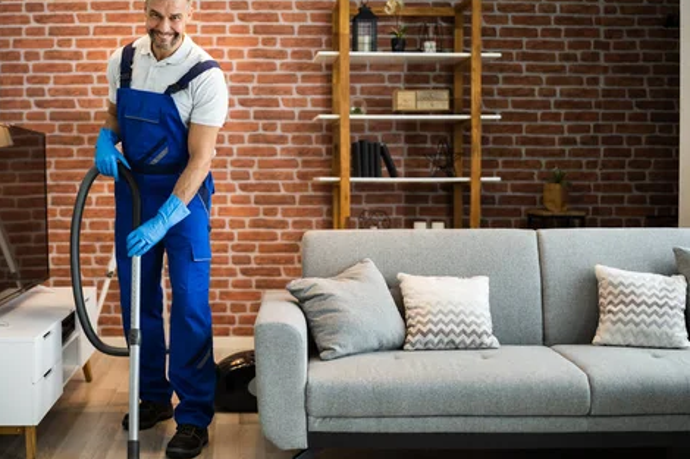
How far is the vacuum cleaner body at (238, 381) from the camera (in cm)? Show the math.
Edge pixels: (234, 353), (236, 413)
Actual span ~ 26.2 cm
Span in pixels = sqrt((236 - 234)**2 + (413 - 353)**2) = 60 px
Focal length ~ 890 px
Depth = focal length * actual span / span in pixels = 890 * 26.2 / 60 = 388.6 cm
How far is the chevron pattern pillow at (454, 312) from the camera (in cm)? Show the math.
Edge pixels: (397, 274), (499, 347)
Actual span ~ 45.3 cm
Span in pixels = sqrt((499 - 397)**2 + (347 - 274)**2) = 125 px
Depth = focal length * actual span / span in pixels = 890 * 45.3 / 125 = 322.5 cm
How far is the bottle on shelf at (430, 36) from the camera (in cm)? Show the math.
Edge pixels: (429, 23), (429, 53)
Actual span ~ 16.8 cm
Span in pixels = 53 - 23 = 30 px
Depth = focal length * actual span / span in pixels = 890 * 16.8 / 30 = 498.4 cm
